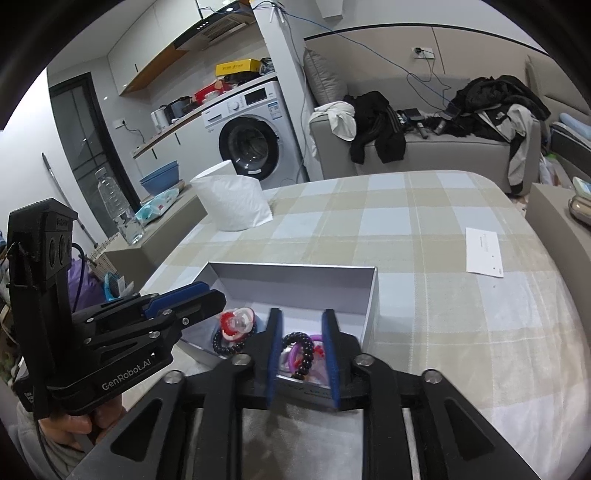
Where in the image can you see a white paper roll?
(233,199)

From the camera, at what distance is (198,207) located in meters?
0.587

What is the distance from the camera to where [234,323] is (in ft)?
0.657

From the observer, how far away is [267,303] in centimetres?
25.1

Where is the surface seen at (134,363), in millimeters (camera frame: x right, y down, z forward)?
(-81, 51, 78)

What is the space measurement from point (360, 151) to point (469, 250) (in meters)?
0.948

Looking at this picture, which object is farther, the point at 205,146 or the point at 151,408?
the point at 205,146

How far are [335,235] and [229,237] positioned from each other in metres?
0.207

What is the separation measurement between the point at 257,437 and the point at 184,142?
1.967 meters

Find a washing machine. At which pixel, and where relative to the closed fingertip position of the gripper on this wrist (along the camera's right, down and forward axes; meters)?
[255, 133], offset (-0.311, -0.849, 1.193)

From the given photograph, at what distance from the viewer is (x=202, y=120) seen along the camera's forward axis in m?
1.341

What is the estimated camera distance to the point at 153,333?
10.1 cm

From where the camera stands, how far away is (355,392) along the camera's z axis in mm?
65

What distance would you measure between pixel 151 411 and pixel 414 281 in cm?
24.0

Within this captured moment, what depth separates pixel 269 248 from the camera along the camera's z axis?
0.346 m

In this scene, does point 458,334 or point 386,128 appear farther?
point 386,128

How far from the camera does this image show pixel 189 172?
168.7 centimetres

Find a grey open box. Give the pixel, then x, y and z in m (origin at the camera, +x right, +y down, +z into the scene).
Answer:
(296, 281), at (-0.006, 0.022, 0.205)

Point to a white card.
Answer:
(484, 251)

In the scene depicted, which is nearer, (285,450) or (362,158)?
(285,450)

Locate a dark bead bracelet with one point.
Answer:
(306, 349)

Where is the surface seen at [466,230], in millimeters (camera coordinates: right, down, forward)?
(222, -36, 249)
